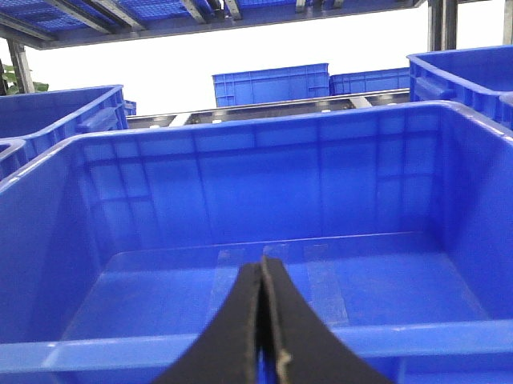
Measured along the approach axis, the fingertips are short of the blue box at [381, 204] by 33 centimetres.
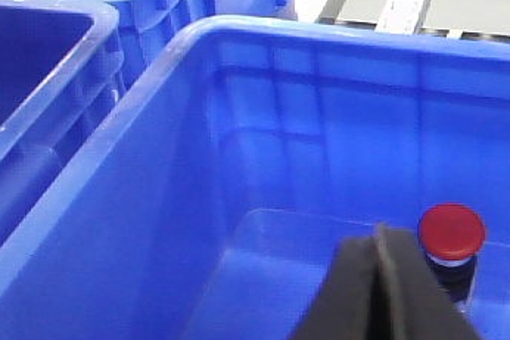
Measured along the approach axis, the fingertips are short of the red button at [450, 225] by 27 centimetres.
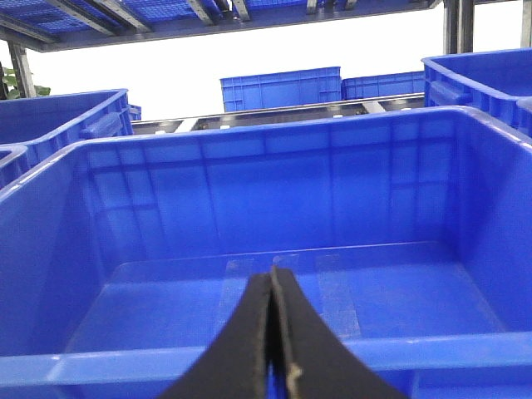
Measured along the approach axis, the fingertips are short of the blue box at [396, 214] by 33 centimetres.
